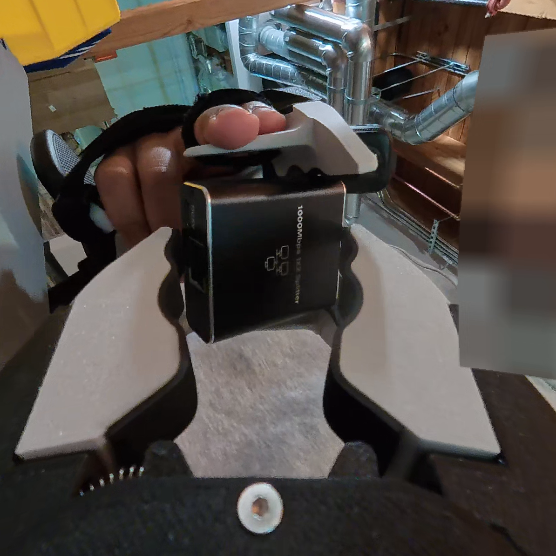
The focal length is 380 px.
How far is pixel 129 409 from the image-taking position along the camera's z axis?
0.07 m

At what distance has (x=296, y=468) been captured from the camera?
0.22m

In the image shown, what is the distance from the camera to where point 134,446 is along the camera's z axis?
67 mm

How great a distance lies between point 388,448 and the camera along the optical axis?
0.224 ft

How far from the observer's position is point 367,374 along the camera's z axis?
0.07 m

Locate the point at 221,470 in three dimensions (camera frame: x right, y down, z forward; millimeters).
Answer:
(-31, 103, 210)

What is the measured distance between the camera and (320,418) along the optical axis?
243 mm

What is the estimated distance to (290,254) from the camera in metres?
0.12

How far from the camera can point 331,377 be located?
0.08m

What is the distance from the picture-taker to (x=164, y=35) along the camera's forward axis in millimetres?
2415

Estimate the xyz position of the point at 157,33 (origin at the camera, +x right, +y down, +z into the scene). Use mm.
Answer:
(-815, -1652, 2391)
